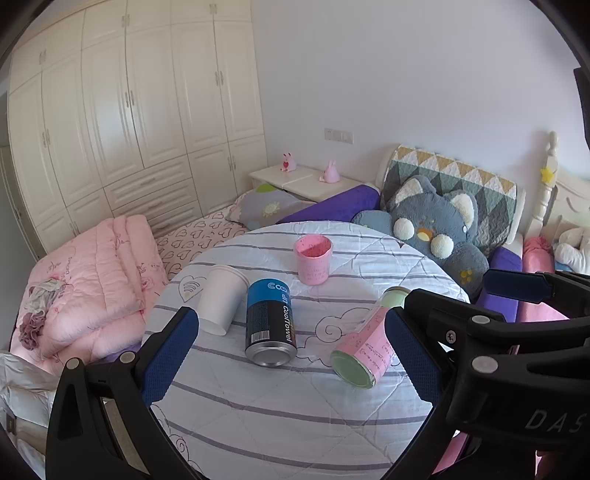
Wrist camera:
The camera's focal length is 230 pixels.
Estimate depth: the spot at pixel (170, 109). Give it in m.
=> That's 1.4 m.
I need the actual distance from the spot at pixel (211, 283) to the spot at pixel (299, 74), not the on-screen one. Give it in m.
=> That's roughly 1.7 m.
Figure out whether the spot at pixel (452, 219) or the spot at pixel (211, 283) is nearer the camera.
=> The spot at pixel (211, 283) is nearer.
